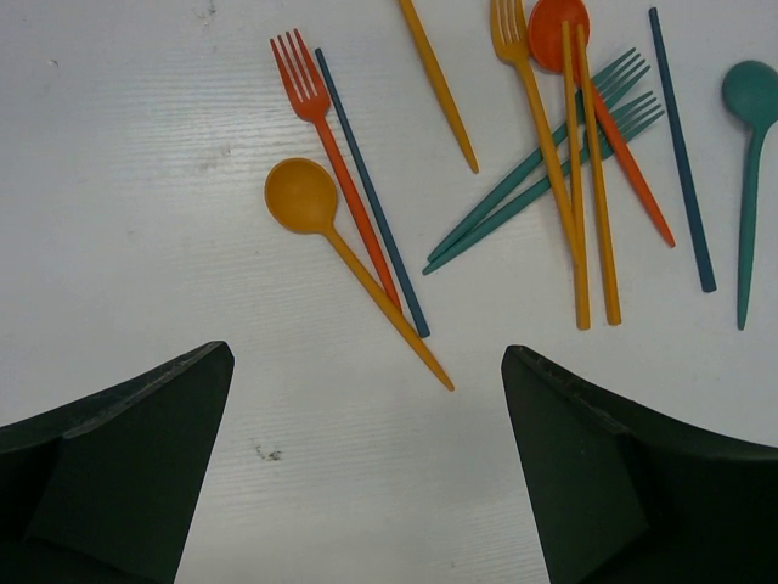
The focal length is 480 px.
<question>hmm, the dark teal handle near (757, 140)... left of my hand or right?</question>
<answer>right</answer>
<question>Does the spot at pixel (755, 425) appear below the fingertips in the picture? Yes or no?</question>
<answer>yes</answer>
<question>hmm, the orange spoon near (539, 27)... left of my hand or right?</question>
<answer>right</answer>
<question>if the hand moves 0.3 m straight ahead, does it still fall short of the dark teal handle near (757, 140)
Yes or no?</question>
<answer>no</answer>
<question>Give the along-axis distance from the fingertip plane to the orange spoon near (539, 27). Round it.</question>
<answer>0.22 m</answer>
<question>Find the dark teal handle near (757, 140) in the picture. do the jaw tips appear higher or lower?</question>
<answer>lower</answer>
